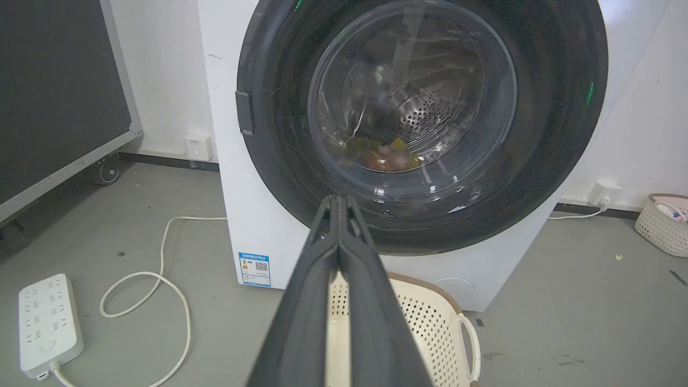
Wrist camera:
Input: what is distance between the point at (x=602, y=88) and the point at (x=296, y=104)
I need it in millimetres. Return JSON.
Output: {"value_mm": 402}
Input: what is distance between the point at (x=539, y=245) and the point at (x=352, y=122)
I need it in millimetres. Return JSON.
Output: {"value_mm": 881}
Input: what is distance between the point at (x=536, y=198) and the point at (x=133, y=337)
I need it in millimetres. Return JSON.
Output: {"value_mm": 823}
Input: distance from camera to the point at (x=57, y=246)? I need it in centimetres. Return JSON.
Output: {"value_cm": 73}
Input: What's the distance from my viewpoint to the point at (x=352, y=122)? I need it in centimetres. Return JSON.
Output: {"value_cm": 45}
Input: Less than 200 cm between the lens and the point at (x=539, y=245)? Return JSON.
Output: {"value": true}
